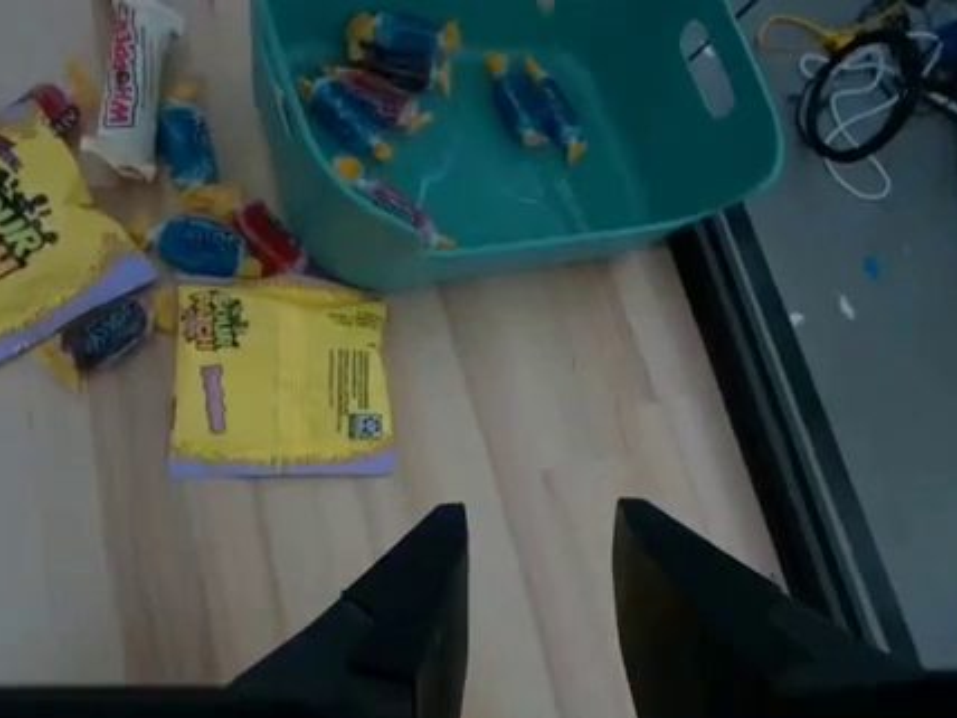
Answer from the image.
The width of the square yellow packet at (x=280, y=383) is 75 mm.
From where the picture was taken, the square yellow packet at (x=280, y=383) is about 266 mm away.
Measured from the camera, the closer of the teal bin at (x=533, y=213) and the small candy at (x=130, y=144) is the small candy.
